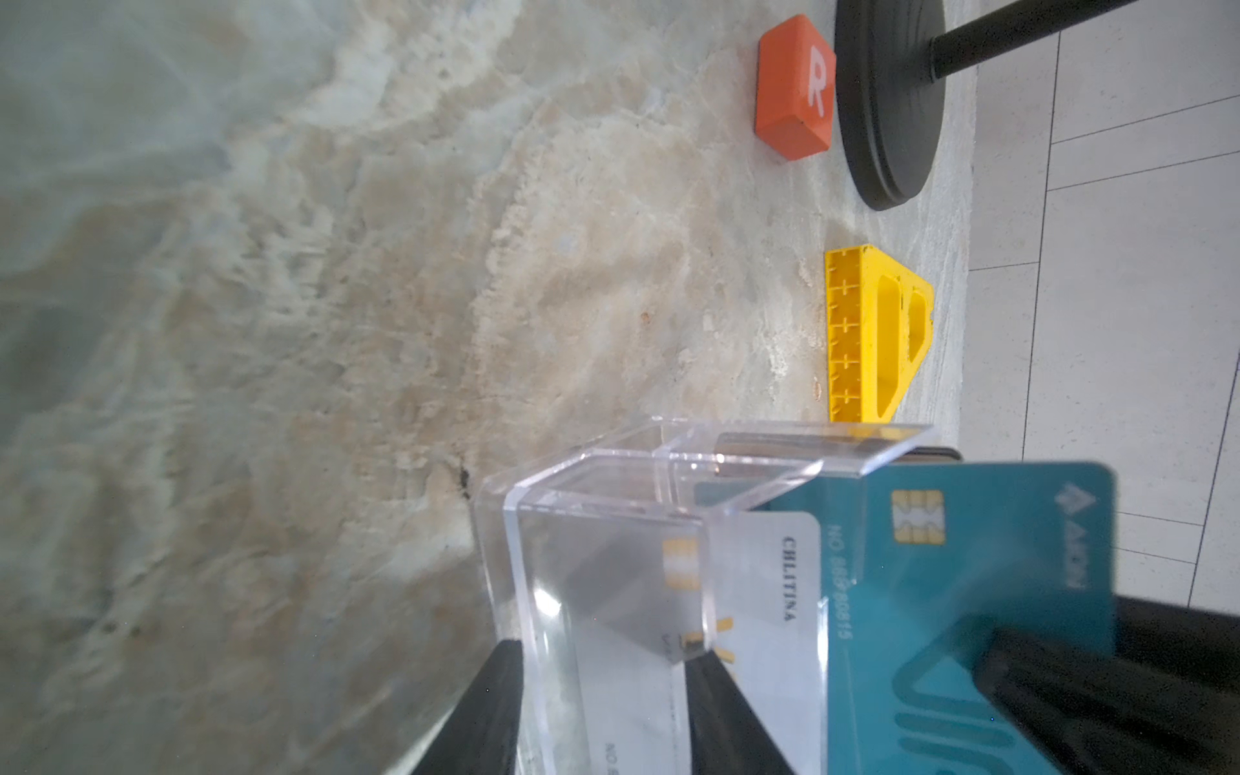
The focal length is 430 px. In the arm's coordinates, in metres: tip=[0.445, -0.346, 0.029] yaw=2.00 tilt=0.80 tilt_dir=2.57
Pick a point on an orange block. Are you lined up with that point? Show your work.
Orange block: pixel (794, 52)
Spot straight below the gripper: (579, 647)
Gap right in the picture ≈ 0.106 m
Gap up in the picture ≈ 0.168 m
Picture right, in the arm's axes = (cos(yaw), sin(yaw)) = (cos(2.00), sin(2.00)) = (-0.416, 0.909)
Picture up, in the arm's axes = (-sin(yaw), cos(yaw)) = (-0.909, -0.416)
Move = gap right · picture right + gap up · picture up = 0.106 · (-0.416, 0.909) + 0.168 · (-0.909, -0.416) = (-0.197, 0.026) m
Target = tip + move = (0.445, -0.346) + (-0.197, 0.026) = (0.248, -0.320) m
Length of the move = √((-0.197)² + 0.026²) = 0.199 m
Lined up (within 0.02 m)? 0.199 ≥ 0.02, so no
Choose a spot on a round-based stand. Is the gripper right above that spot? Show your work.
Round-based stand: pixel (888, 92)
Spot straight below the gripper: (579, 647)
Gap right in the picture ≈ 0.206 m
Gap up in the picture ≈ 0.193 m
Picture right, in the arm's axes = (cos(yaw), sin(yaw)) = (cos(2.00), sin(2.00)) = (-0.416, 0.909)
Picture up, in the arm's axes = (-sin(yaw), cos(yaw)) = (-0.909, -0.416)
Move = gap right · picture right + gap up · picture up = 0.206 · (-0.416, 0.909) + 0.193 · (-0.909, -0.416) = (-0.261, 0.107) m
Target = tip + move = (0.445, -0.346) + (-0.261, 0.107) = (0.184, -0.239) m
Length of the move = √((-0.261)² + 0.107²) = 0.282 m
Lined up (within 0.02 m)? 0.282 ≥ 0.02, so no
